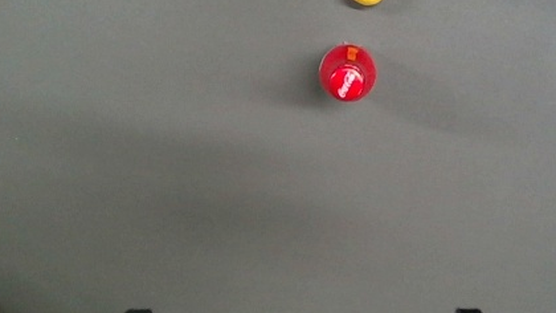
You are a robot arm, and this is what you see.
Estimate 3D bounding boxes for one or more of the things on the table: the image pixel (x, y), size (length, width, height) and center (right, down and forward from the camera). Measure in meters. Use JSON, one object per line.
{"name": "red bottle", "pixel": [347, 72], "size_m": [0.044, 0.041, 0.174], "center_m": [0.064, -0.083, 0.467]}

